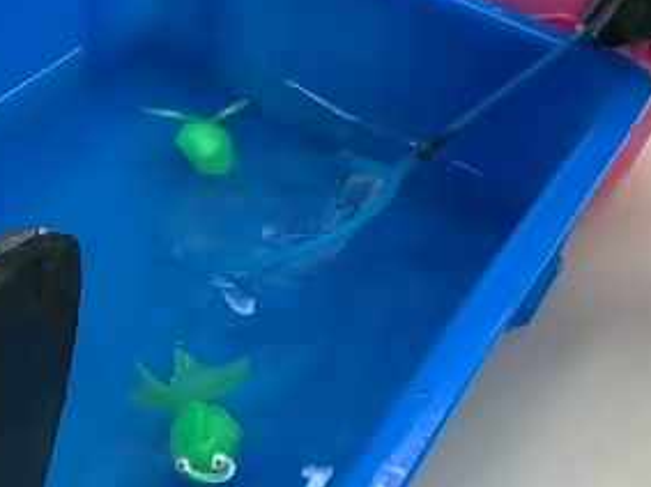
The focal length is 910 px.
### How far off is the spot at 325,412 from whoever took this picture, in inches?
10 inches.

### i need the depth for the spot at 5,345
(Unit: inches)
3 inches.

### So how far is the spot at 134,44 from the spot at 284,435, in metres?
0.18 metres.

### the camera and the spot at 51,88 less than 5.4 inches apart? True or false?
False.

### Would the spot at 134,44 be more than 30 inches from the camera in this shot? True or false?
False.

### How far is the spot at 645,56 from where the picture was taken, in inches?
11 inches.

